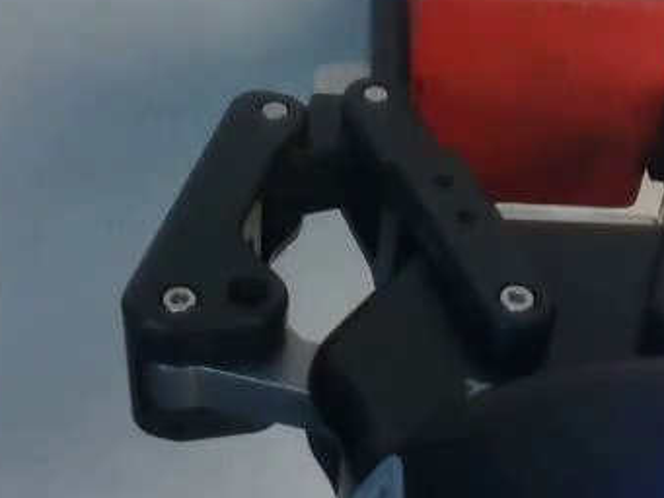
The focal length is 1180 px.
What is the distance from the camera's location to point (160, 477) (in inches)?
15.09

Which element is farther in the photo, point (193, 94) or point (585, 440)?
point (193, 94)

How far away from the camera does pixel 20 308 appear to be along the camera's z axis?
1.093 ft

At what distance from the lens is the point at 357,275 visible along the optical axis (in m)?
0.323

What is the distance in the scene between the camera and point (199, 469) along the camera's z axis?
38.1 cm

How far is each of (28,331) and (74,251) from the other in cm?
3.5

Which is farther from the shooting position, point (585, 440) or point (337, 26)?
point (337, 26)

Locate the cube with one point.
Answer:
(536, 12)

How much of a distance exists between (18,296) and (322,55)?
115mm

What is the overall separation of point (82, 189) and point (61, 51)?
0.135 feet

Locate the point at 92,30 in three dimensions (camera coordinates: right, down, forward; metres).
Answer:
(-0.055, -0.050, 0.273)

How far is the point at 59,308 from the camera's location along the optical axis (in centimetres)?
33.3

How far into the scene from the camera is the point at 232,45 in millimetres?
275

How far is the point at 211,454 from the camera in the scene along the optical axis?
37.6 centimetres

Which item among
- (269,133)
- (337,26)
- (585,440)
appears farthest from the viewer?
(337,26)

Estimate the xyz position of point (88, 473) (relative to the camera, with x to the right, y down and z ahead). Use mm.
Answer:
(-77, 71, 382)

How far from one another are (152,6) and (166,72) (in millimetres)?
18

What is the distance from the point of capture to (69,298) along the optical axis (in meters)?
0.331
